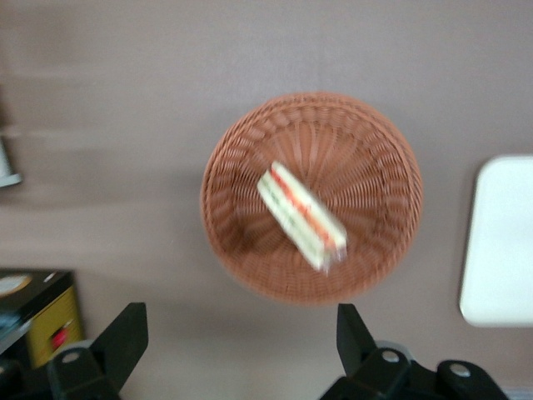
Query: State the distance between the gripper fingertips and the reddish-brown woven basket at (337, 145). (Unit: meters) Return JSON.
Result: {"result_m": 0.333}
